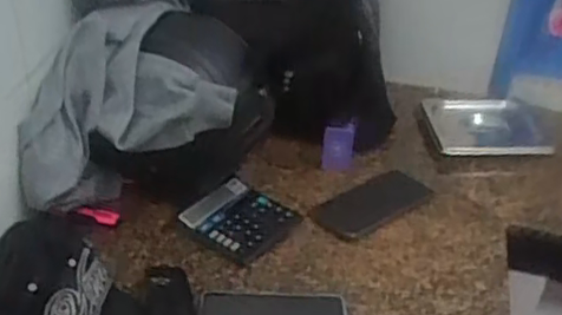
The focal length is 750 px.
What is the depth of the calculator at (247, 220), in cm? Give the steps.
Edge pixels: (178, 216), (302, 218)
Actual span ≈ 16.4 cm
Apparent span = sqrt((302 - 178)^2 + (218 - 216)^2) = 124 px
Depth = focal length * actual span / apparent span = 750 * 16.4 / 124 = 99.2 cm
